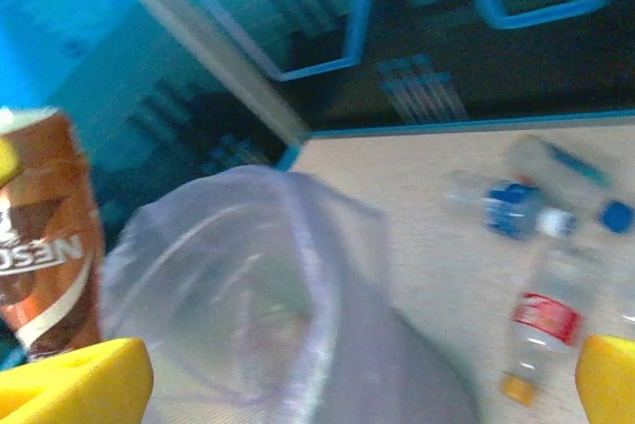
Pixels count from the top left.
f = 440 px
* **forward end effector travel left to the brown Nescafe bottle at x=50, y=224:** 10.2cm
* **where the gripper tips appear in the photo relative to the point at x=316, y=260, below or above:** below
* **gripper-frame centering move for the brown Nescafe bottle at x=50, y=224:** 14.2cm to the left, 2.5cm down
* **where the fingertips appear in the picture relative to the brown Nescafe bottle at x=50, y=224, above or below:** below
